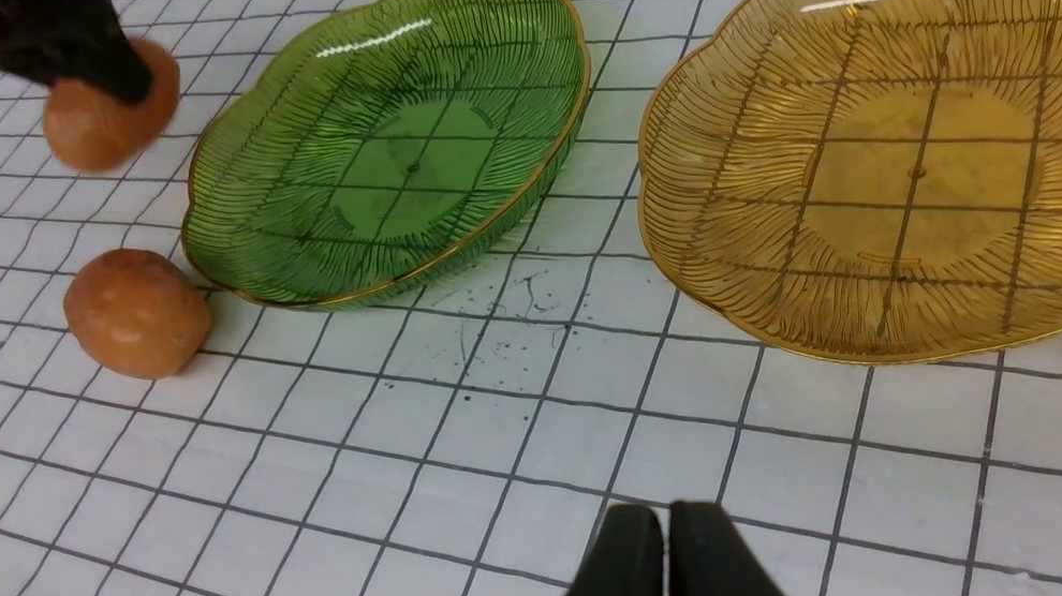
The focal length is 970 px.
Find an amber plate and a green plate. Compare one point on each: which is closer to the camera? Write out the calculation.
Amber plate: at (945, 137), depth ~ 44.9 cm
Green plate: at (382, 157), depth ~ 59.0 cm
Depths: 44.9 < 59.0
Answer: amber plate
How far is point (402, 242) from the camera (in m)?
0.538
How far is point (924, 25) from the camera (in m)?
0.487
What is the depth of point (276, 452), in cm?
48.3
